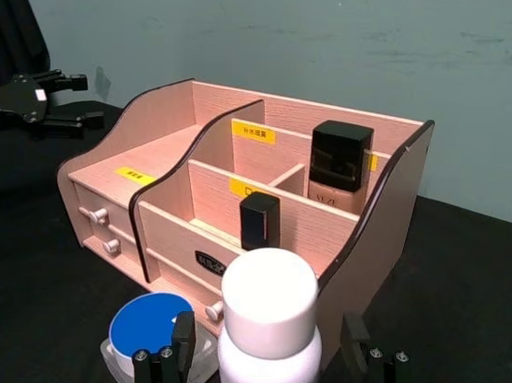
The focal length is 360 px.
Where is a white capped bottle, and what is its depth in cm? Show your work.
Pixel: (269, 309)
Endpoints: (224, 326), (315, 321)
Size in the image = √((315 - 224)² + (326 - 321)²) = 91 px
Actual size ≈ 3.4 cm
Depth = focal length · actual size / size in the image = 360 · 3.4 / 91 = 13.5 cm
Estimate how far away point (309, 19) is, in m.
0.463
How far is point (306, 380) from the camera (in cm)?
13.8
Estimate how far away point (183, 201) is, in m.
0.326
